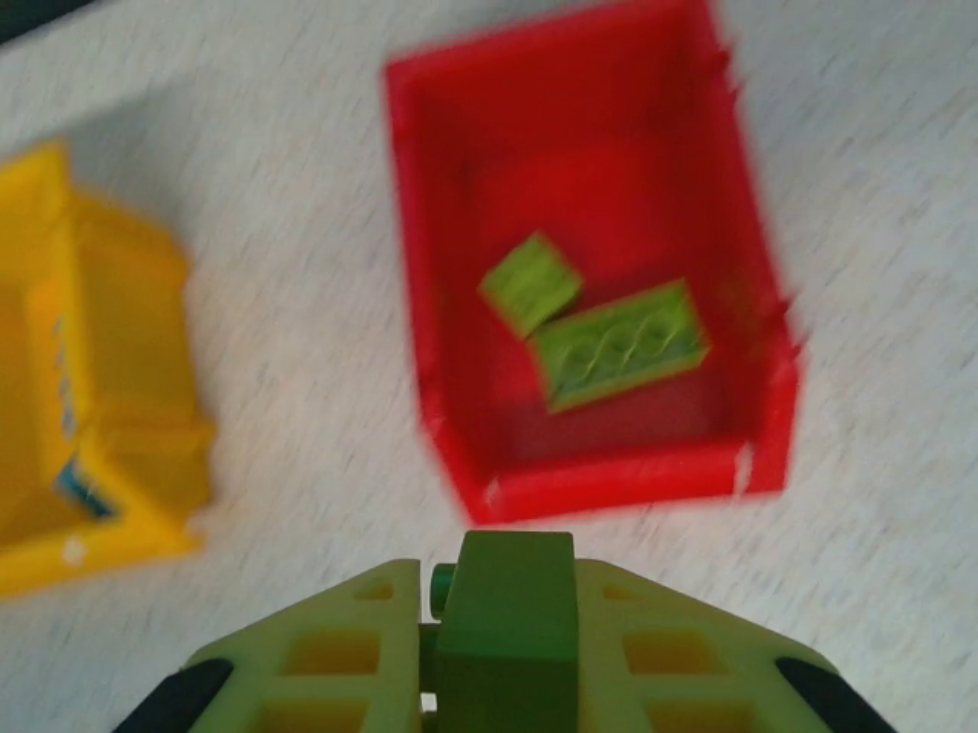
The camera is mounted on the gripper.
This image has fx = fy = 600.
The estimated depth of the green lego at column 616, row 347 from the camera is 0.24 m.
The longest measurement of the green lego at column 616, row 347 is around 0.07 m.
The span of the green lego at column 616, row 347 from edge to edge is 0.03 m.
